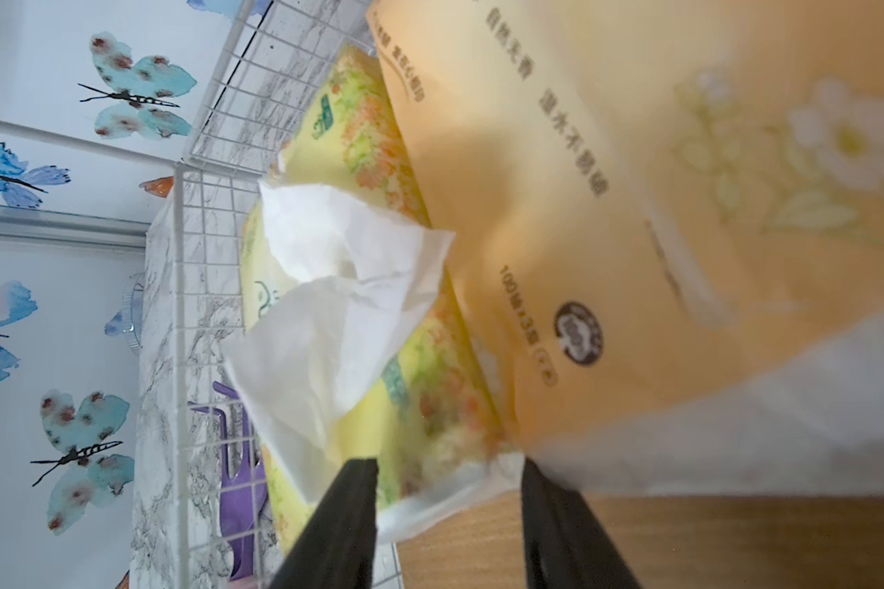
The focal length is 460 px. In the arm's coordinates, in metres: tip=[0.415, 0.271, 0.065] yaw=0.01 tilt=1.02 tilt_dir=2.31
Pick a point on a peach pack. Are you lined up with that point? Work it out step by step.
Peach pack: at (665, 138)
Where the gripper would land if lowered vertically: (440, 489)
Gap right in the picture ≈ 0.052 m
Gap up in the picture ≈ 0.056 m
Picture right, in the arm's axes = (cos(yaw), sin(yaw)) = (cos(0.01), sin(0.01)) = (1.000, 0.010)
Picture up, in the arm's axes = (-sin(yaw), cos(yaw)) = (-0.010, 1.000)
Move = gap right · picture right + gap up · picture up = 0.052 · (1.000, 0.010) + 0.056 · (-0.010, 1.000) = (0.051, 0.057) m
Goal = tip + move = (0.415, 0.271) + (0.051, 0.057) = (0.466, 0.328) m
Length of the move = √(0.051² + 0.057²) = 0.076 m
Lined up (within 0.02 m)? 0.076 ≥ 0.02, so no
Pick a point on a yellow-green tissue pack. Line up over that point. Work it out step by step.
Yellow-green tissue pack: at (416, 387)
Where the gripper would land if lowered vertically: (440, 489)
Gap right in the picture ≈ -0.005 m
Gap up in the picture ≈ 0.019 m
Picture right, in the arm's axes = (cos(yaw), sin(yaw)) = (cos(0.01), sin(0.01)) = (1.000, 0.010)
Picture up, in the arm's axes = (-sin(yaw), cos(yaw)) = (-0.010, 1.000)
Move = gap right · picture right + gap up · picture up = -0.005 · (1.000, 0.010) + 0.019 · (-0.010, 1.000) = (-0.005, 0.019) m
Goal = tip + move = (0.415, 0.271) + (-0.005, 0.019) = (0.410, 0.290) m
Length of the move = √((-0.005)² + 0.019²) = 0.01965 m
Lined up already (within 0.02 m)? 0.01965 < 0.02, so yes
